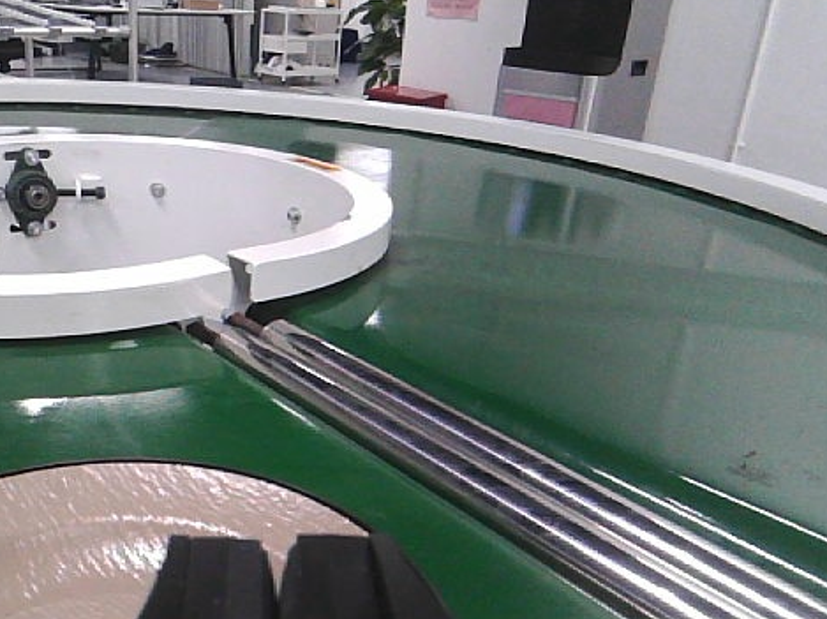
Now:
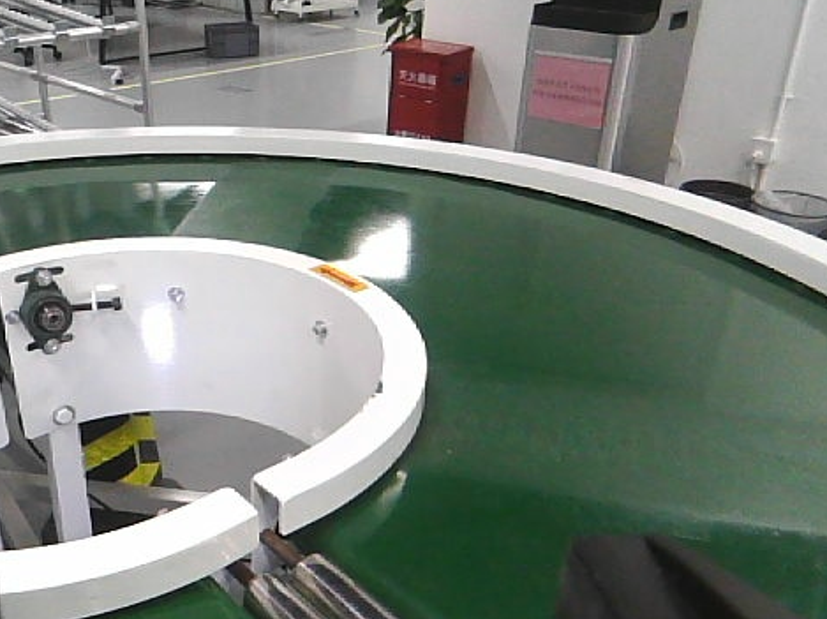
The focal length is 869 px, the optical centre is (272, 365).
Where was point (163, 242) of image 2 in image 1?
[146, 139]
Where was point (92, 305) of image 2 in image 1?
[76, 192]
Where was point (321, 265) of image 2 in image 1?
[297, 157]
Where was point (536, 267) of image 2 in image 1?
[498, 185]
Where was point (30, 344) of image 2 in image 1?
[13, 226]
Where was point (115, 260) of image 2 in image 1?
[100, 150]
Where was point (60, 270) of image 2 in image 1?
[48, 154]
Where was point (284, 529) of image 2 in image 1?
[255, 300]
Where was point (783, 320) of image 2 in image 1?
[723, 222]
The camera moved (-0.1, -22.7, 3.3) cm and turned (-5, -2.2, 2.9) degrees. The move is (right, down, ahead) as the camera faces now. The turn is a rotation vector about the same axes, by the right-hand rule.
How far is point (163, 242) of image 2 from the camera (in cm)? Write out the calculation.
Same point in image 1: (146, 139)
Lens distortion: small
Corrected for the turn = (146, 139) rotated by (5, 2.2, -2.9) degrees = (164, 63)
Shift in y = 63 − 242 = -179 px
Pixels from centre = 63 − 365 = -302 px
Depth = (focal length × move down − pixels from centre × move ahead) ÷ shift = (869 × (-22.7) − (-302) × 3.3) ÷ (-179) = (-19726.3 − (-996.6)) ÷ (-179) = -18729.7 ÷ (-179) = 104.6 cm
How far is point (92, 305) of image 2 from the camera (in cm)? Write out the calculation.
Same point in image 1: (76, 192)
Lens distortion: small
Corrected for the turn = (76, 192) rotated by (5, 2.2, -2.9) degrees = (97, 123)
Shift in y = 123 − 305 = -182 px
Pixels from centre = 123 − 365 = -242 px
Depth = (focal length × move down − pixels from centre × move ahead) ÷ shift = (869 × (-22.7) − (-242) × 3.3) ÷ (-182) = (-19726.3 − (-798.6)) ÷ (-182) = -18927.7 ÷ (-182) = 104.0 cm
